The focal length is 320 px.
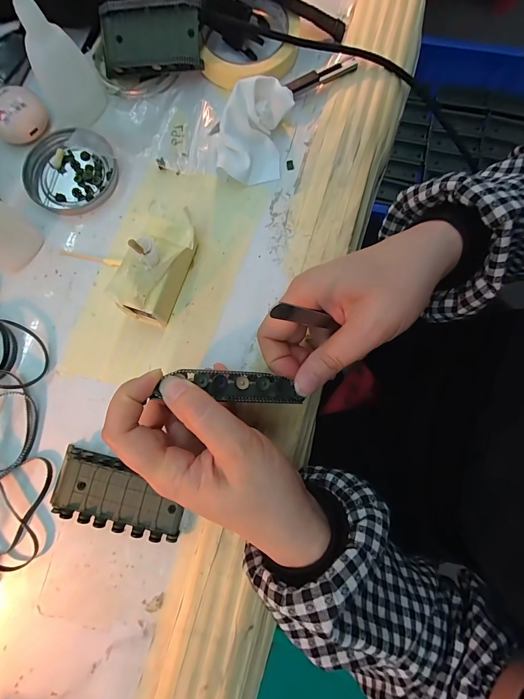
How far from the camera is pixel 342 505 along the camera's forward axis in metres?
0.203

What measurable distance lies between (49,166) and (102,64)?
112 millimetres

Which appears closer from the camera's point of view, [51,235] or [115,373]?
[115,373]

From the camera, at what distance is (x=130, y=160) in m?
0.274

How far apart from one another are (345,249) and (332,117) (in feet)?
0.391

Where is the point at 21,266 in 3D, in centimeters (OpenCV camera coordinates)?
(-20.1, -6.9, 26.3)

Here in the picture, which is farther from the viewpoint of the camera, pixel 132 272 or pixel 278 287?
pixel 278 287

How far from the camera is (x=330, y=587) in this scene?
0.516ft

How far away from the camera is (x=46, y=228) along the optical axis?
0.894ft

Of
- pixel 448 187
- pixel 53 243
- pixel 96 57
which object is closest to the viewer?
pixel 448 187

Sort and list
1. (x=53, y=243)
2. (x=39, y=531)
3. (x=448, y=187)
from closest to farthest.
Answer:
(x=448, y=187) < (x=39, y=531) < (x=53, y=243)

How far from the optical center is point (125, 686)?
0.205 m

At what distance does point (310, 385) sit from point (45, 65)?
31.8 cm

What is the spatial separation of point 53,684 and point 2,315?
0.267 metres

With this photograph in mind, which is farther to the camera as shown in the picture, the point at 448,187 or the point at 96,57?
the point at 96,57

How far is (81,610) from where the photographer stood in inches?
8.46

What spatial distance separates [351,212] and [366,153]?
59mm

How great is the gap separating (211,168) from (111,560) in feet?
1.041

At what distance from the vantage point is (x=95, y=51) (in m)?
0.296

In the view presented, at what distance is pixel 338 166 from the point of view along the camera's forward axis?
0.274 metres

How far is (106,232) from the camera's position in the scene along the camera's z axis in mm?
271

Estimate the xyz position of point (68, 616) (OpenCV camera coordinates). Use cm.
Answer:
(-13.5, 18.5, 21.4)

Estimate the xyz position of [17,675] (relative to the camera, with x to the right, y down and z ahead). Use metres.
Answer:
(-0.166, 0.221, 0.208)
